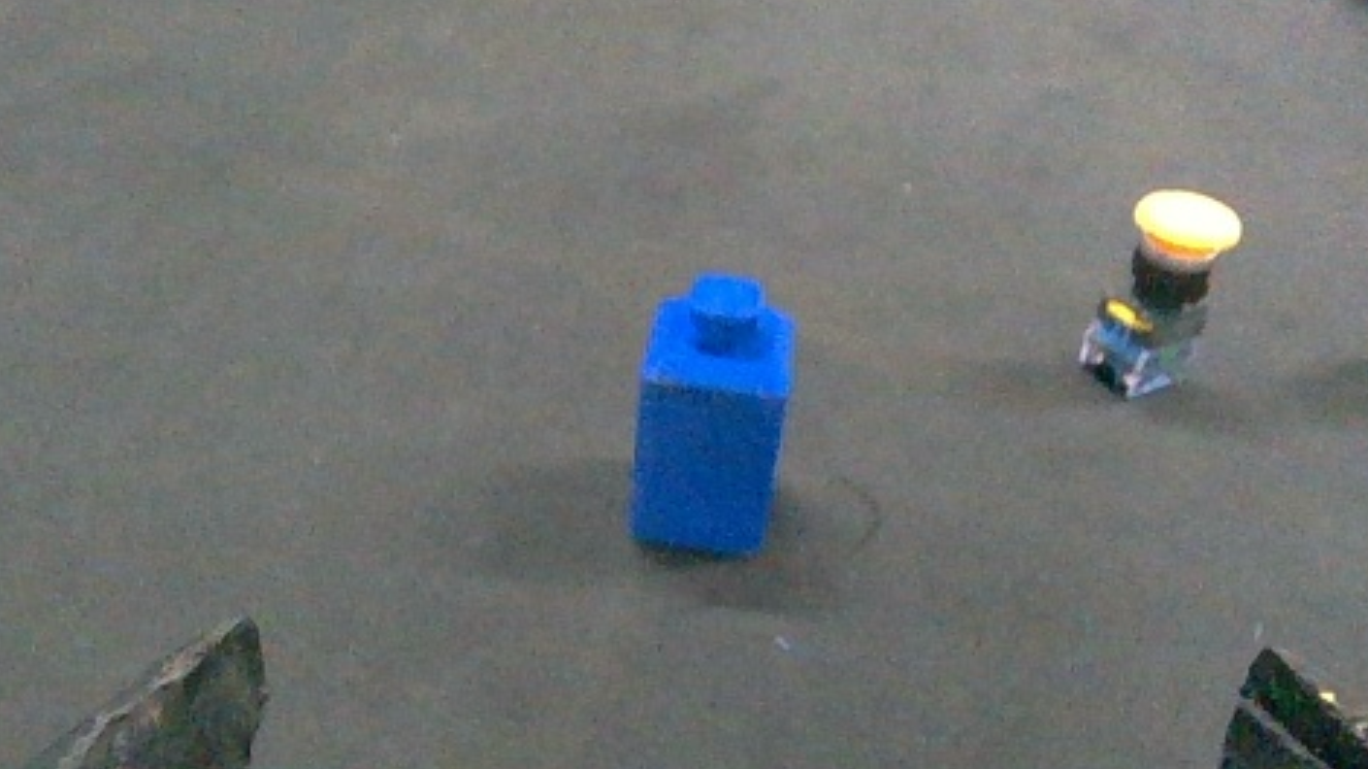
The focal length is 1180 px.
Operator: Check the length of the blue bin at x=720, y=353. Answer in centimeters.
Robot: 9.4 cm
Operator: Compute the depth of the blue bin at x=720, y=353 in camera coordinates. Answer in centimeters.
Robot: 37.0 cm
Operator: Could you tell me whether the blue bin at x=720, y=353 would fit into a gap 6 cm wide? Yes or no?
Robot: Yes
